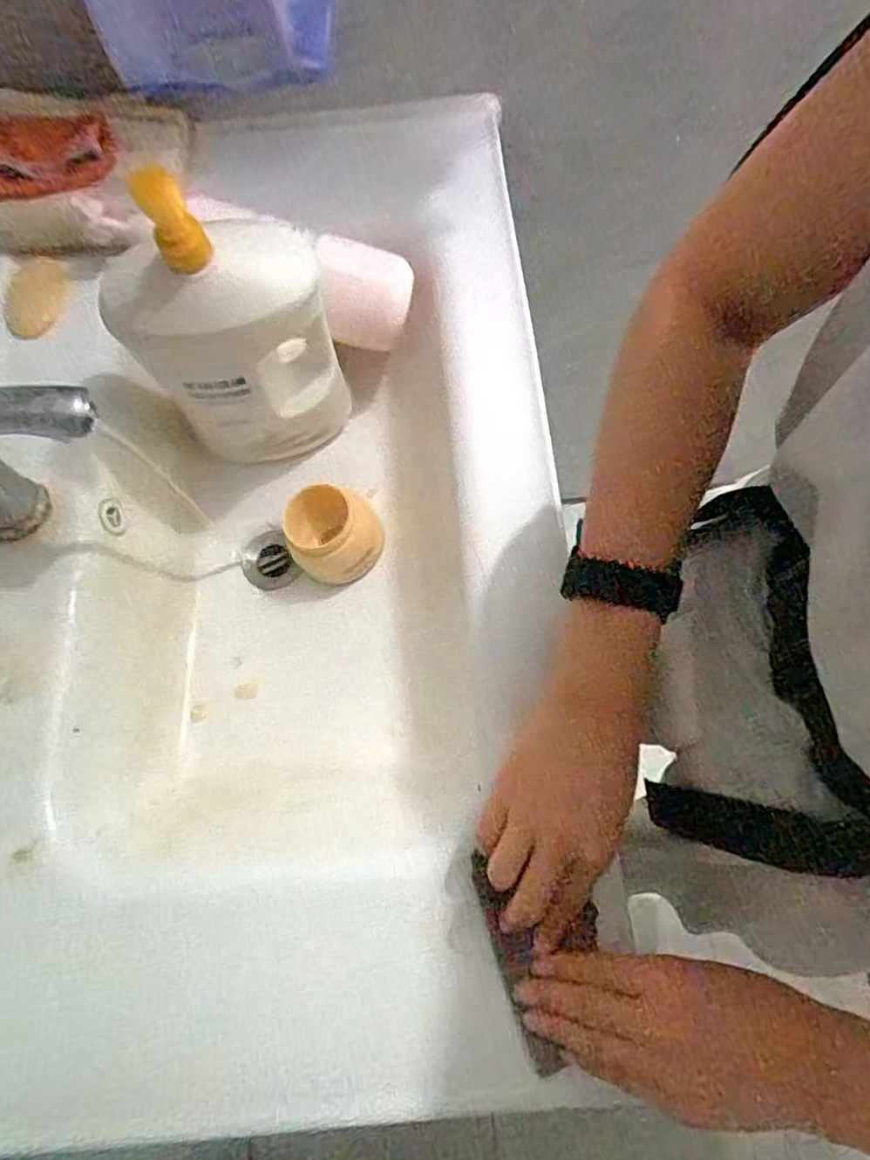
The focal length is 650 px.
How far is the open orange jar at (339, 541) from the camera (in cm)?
57.3
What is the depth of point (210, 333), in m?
0.46
